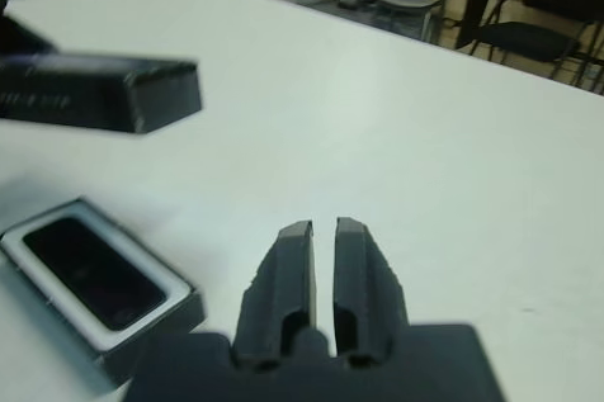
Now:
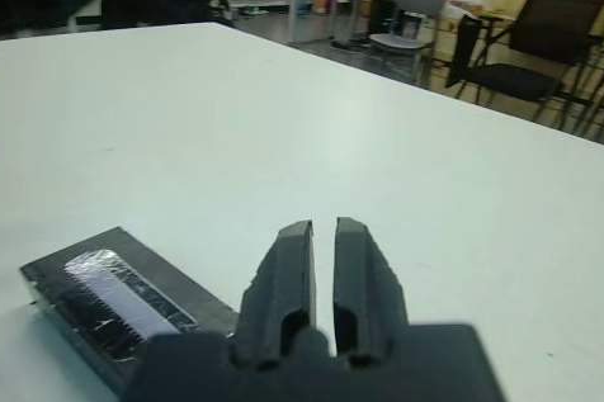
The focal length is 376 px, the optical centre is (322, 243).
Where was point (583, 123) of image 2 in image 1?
[599, 85]
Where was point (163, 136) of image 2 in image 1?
hidden
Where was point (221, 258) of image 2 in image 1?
[209, 230]
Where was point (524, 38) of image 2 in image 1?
out of view
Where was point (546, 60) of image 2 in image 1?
[563, 17]
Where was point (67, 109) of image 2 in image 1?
hidden
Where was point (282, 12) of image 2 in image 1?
out of view
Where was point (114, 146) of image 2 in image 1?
hidden
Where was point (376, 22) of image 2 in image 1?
out of view
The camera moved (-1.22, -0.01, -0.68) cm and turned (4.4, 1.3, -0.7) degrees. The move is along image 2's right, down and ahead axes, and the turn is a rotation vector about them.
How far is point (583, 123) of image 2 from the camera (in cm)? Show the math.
Same point in image 1: (599, 85)
Lens distortion: small
Corrected for the turn = (599, 85) rotated by (-4.4, -1.3, 0.7) degrees = (580, 123)
Disparity in x = 580 − 583 = -3 px, too small to triangulate
Depth ≈ 200.1 cm
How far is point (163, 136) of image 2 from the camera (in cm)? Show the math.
Same point in image 1: hidden, so can't triangulate
Depth ≈ 38.7 cm
